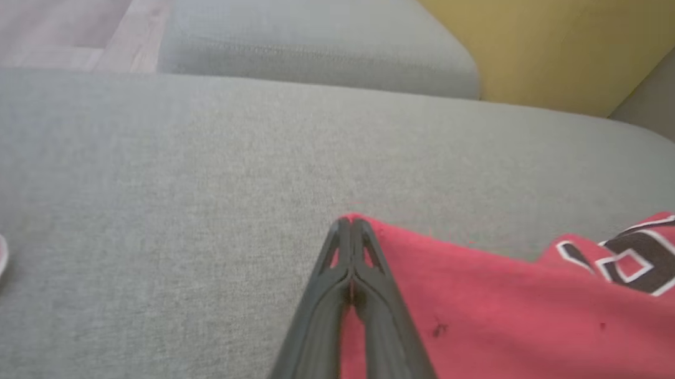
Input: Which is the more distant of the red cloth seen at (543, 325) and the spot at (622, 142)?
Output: the spot at (622, 142)
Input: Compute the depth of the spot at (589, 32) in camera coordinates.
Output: roughly 47.7 centimeters
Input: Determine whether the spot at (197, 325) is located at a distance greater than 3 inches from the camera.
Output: yes
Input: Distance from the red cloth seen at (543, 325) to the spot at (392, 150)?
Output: roughly 16.5 centimeters
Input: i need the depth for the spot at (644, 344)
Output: roughly 11.4 centimeters
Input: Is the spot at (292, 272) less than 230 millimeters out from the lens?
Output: yes
